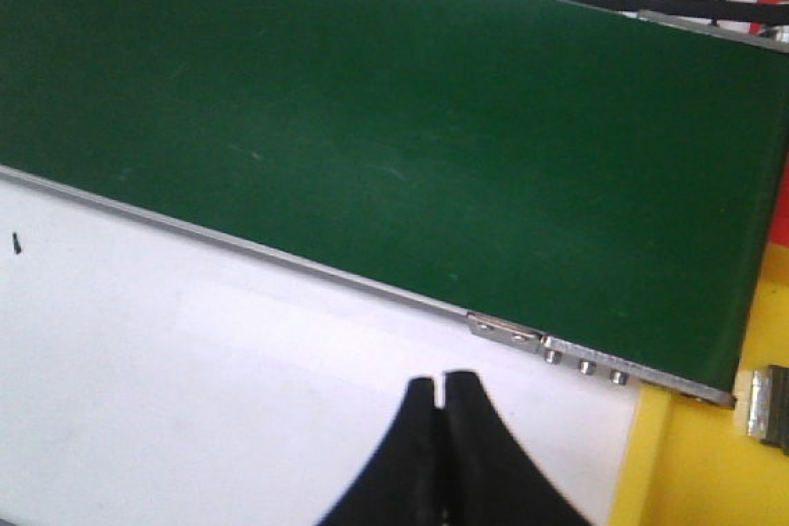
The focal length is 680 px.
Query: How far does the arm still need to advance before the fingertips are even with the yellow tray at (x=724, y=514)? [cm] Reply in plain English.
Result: In the pointing direction, the distance still to close between the jaws and the yellow tray at (x=724, y=514) is 15.5 centimeters.
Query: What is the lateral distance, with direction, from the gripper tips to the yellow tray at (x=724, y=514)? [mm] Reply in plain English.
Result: Compared with the fingertips, the yellow tray at (x=724, y=514) sits off to the side by 131 millimeters to the right.
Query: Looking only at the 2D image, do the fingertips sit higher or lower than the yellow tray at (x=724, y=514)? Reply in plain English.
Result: The fingertips are higher in the 2D image.
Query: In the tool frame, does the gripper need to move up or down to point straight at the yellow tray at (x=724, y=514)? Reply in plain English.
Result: For pointing at the yellow tray at (x=724, y=514), the required vertical shift in the gripper's own frame is down.
